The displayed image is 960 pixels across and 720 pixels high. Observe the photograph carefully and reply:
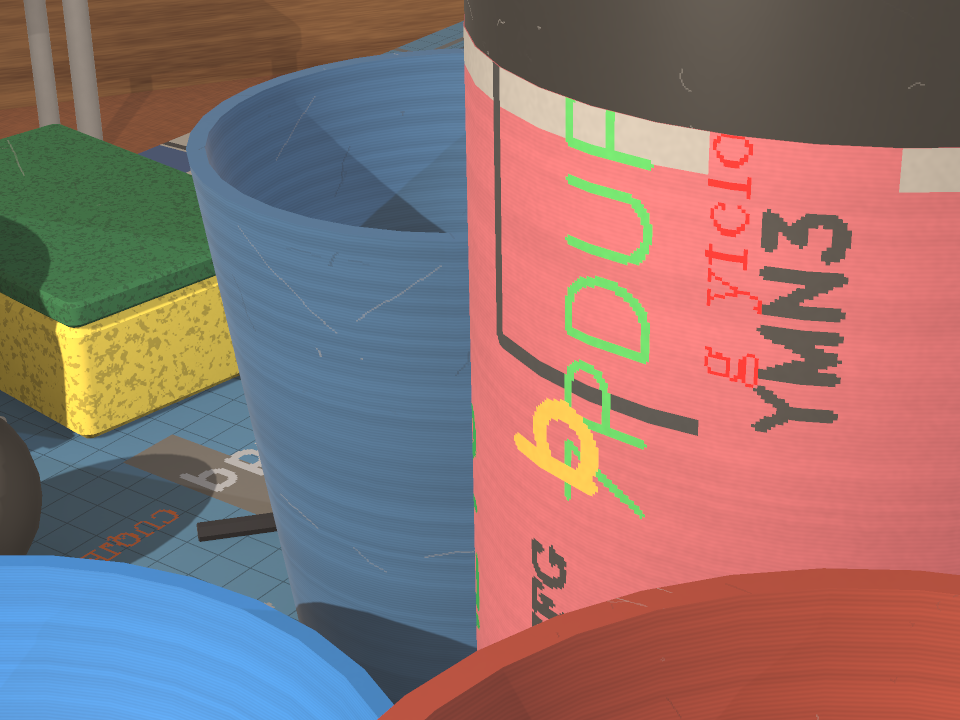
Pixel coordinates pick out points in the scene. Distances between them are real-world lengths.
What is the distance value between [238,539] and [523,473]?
8.17 inches

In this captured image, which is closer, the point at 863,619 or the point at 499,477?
the point at 863,619

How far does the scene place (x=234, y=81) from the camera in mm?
3080

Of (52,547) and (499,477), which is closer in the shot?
(499,477)

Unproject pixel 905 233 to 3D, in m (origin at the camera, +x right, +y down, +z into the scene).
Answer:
(0.034, -0.010, 0.149)

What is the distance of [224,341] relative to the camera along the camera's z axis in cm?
43.6

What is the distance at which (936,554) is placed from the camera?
0.162 m

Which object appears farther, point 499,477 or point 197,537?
point 197,537

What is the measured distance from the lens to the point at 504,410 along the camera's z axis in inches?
7.12

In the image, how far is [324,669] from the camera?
0.843 ft

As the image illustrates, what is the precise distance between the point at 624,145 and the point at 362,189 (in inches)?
7.48

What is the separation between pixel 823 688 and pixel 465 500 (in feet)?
0.437

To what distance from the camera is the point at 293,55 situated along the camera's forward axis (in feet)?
10.189

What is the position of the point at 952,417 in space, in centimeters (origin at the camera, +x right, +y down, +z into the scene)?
(3.9, 0.5, 15.6)

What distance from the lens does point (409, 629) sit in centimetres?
30.4

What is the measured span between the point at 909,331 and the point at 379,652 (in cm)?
17.4

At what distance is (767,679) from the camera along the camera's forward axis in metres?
0.157

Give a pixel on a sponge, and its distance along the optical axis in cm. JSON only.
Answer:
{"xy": [103, 283], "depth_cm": 41.1}
